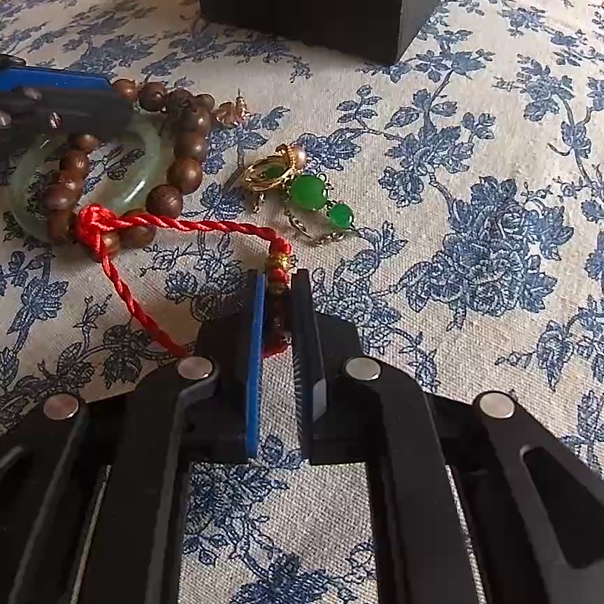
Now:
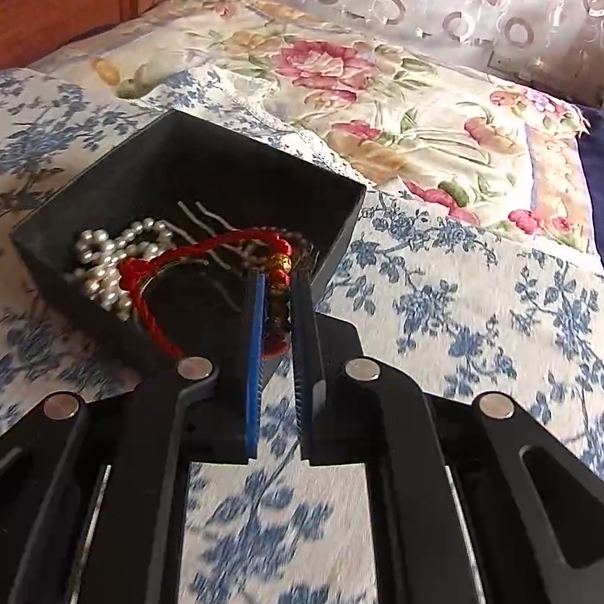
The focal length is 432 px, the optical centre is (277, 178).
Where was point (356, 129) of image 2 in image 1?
hidden
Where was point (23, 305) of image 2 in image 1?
[183, 26]
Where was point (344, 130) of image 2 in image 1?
hidden
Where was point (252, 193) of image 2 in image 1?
out of view
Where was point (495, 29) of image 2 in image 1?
out of view
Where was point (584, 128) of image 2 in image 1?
out of view
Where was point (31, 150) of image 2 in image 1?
out of view
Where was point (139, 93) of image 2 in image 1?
out of view
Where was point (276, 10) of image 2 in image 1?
out of view
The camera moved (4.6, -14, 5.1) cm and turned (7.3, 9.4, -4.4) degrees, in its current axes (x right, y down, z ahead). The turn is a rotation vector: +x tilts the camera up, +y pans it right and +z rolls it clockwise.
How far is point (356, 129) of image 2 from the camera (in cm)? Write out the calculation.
In image 1: hidden, so can't triangulate
Depth: about 87.7 cm
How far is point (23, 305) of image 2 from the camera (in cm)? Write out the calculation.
In image 1: (183, 26)
Lens distortion: too large to triangulate
Depth: about 20.2 cm
